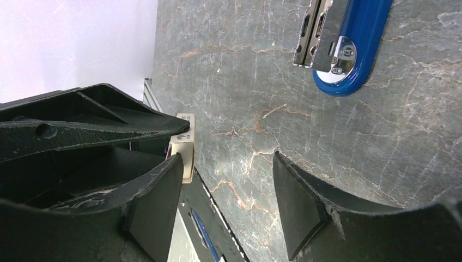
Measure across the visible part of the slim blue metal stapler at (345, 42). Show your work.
Physical size ≈ 4.4 cm
Endpoints: (301, 28), (376, 52)
Size in pixels = √((376 - 301)² + (52 - 28)²) = 79 px
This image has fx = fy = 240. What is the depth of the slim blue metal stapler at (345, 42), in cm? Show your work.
Distance = focal length · physical size / size in pixels = 240 · 4.4 / 79 = 13.4 cm
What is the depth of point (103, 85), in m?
0.18
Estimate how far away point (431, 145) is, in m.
0.11
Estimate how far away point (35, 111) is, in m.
0.14
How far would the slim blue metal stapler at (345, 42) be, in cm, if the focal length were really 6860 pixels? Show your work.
Distance = focal length · physical size / size in pixels = 6860 · 4.4 / 79 = 382.1 cm
